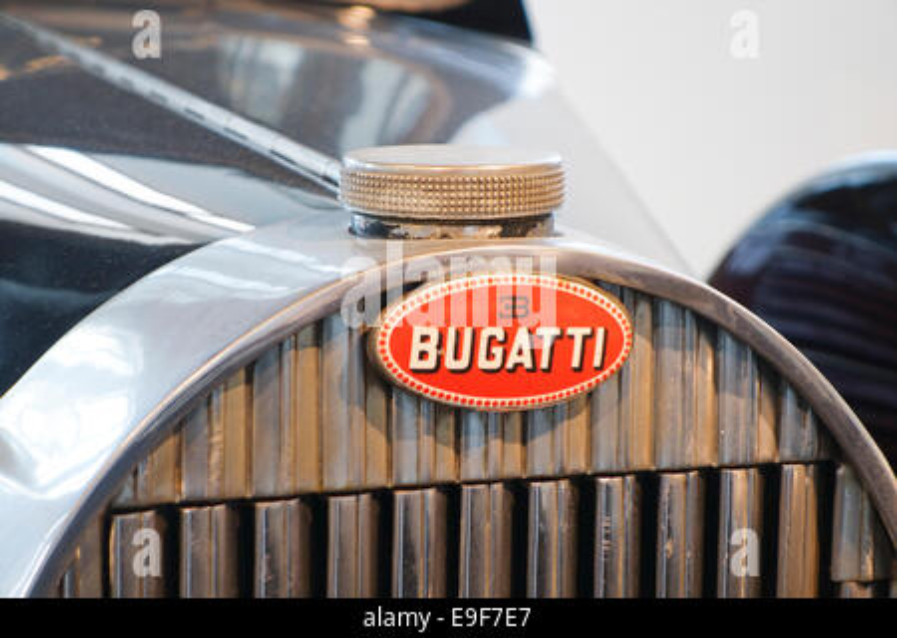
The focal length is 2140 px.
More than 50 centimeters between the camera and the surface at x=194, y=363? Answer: yes
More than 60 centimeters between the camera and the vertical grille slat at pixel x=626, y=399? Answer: yes
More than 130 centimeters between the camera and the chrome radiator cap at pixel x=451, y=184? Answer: no
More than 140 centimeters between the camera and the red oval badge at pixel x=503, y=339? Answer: no
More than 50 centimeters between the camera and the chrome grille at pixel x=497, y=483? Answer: yes
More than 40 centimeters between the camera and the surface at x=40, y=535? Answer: yes
